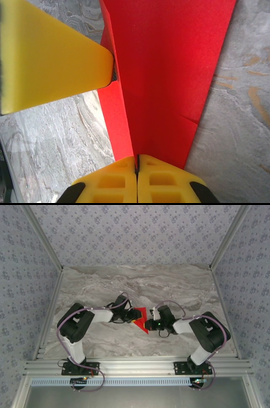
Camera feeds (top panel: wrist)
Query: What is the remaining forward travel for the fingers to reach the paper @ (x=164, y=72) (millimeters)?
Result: About 21 mm, forward only.
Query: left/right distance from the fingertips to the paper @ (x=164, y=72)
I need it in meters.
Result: About 0.015 m to the right.
